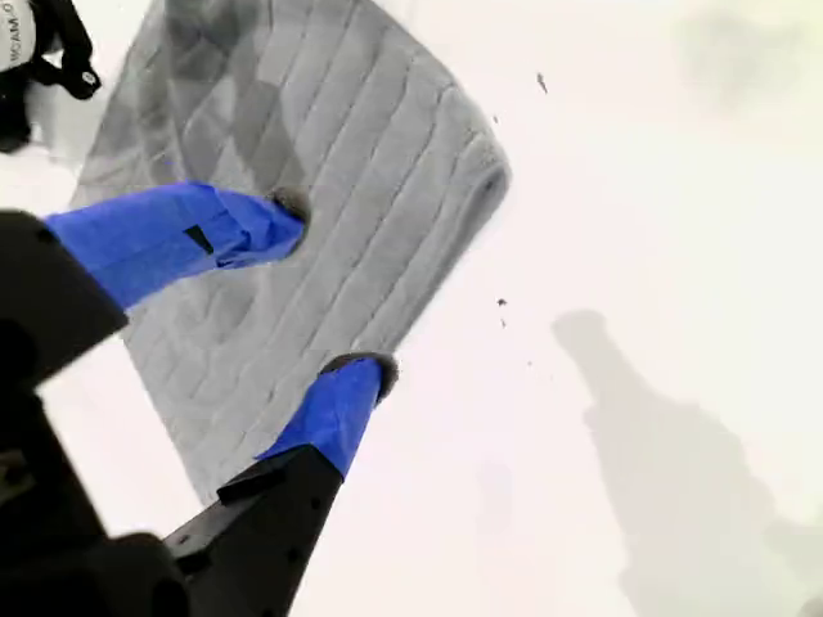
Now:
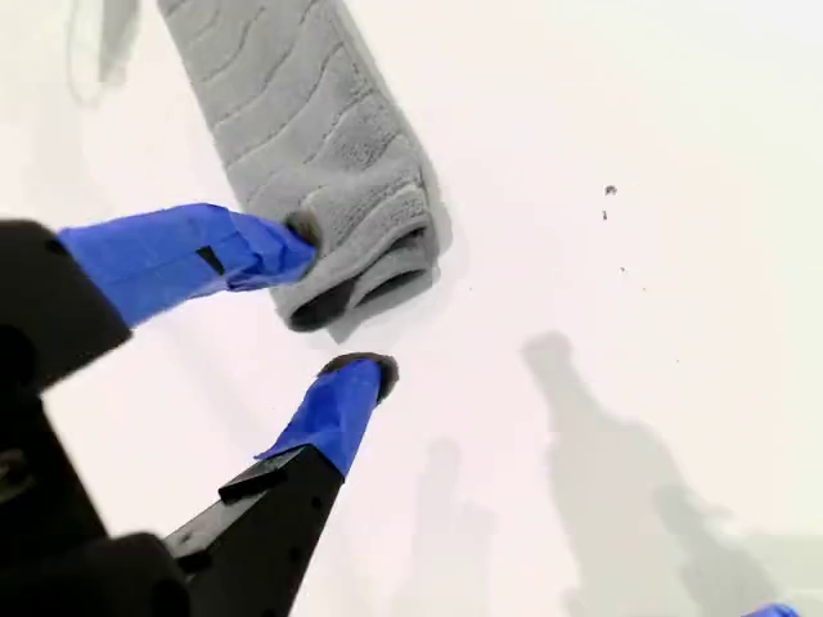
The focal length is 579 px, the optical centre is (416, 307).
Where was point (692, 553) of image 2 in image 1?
out of view
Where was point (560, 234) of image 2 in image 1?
[498, 364]
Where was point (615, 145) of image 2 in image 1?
[522, 284]
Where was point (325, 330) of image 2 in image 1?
hidden
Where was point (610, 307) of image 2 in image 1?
[556, 421]
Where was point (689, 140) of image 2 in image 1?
[579, 271]
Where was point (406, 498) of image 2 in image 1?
out of view
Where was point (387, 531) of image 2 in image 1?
out of view
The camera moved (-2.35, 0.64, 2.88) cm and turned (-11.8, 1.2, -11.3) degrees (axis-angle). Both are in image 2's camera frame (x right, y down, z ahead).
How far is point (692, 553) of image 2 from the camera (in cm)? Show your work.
Same point in image 1: out of view, so can't triangulate
Depth by eye: about 19.3 cm
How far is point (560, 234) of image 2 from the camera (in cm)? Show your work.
Same point in image 1: (498, 364)
Lens distortion: small
With the camera's turn undone = (498, 364) rotated by (11.8, -1.2, 11.3) degrees = (485, 259)
Disparity in x = 485 - 560 = -75 px
Pixels from centre = 485 - 416 = 69 px
Depth = (focal length * move right - pixels from centre * move ahead) / disparity = (579 * (-2.35) - 69 * 2.88) / (-75) = (-1360.65 - 198.72) / (-75) = -1559.37 / (-75) = 20.8 cm
